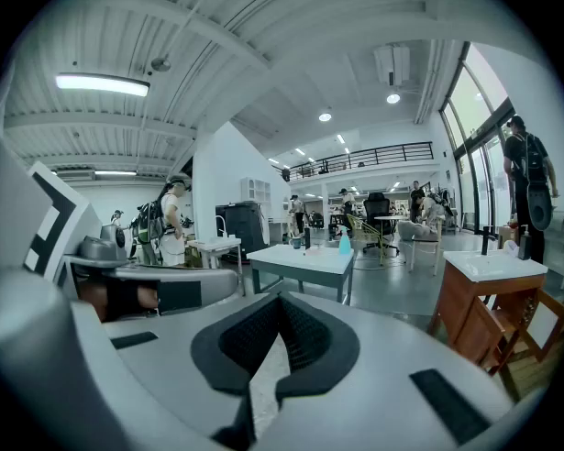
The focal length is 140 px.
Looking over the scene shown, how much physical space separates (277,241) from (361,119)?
20.449 ft

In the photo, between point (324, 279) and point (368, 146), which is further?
point (368, 146)

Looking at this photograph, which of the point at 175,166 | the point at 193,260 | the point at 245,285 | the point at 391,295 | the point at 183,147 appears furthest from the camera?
the point at 175,166

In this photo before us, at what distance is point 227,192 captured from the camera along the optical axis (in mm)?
3104

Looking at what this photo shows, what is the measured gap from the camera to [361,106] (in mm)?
4286

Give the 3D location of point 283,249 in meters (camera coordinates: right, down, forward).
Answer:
(0.015, 0.202, 1.137)

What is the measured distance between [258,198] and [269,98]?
4.28 metres

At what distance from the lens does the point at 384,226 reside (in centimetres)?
206.8

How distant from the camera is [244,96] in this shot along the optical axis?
133.1cm

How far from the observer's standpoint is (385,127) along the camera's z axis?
439.6 cm

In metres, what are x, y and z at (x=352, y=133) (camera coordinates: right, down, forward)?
(3.373, -4.390, 5.447)

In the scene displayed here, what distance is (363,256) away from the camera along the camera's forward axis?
7.015 ft

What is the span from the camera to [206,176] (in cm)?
203.2

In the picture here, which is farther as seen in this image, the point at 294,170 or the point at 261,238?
the point at 294,170

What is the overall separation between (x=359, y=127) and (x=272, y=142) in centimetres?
452.9

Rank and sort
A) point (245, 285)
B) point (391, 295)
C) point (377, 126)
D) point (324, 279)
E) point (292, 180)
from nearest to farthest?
point (324, 279), point (391, 295), point (245, 285), point (377, 126), point (292, 180)

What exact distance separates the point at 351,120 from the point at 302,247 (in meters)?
6.70

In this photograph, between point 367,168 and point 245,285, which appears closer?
point 245,285

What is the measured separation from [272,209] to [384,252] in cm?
332.1

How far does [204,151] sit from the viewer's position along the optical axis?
6.488 ft

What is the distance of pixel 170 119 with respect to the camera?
1.60 metres

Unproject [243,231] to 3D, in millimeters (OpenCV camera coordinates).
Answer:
(-619, 97, 2174)

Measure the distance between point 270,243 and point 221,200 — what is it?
1.75 metres
